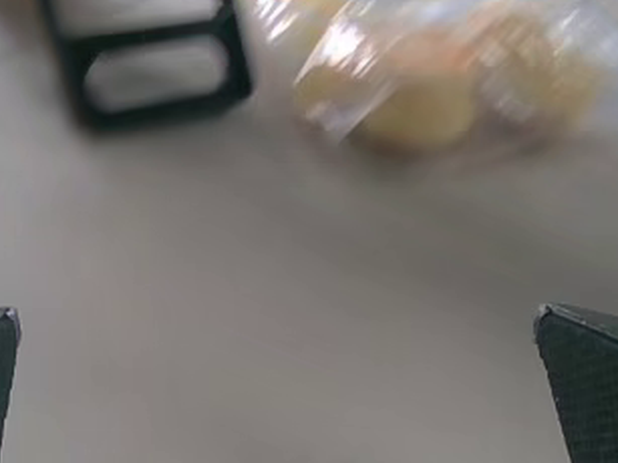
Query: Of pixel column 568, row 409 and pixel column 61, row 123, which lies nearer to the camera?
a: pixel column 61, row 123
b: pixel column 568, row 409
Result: b
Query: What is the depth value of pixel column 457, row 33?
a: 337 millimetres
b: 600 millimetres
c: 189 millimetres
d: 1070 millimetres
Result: a
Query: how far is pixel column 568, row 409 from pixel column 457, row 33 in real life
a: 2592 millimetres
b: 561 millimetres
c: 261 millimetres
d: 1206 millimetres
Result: c
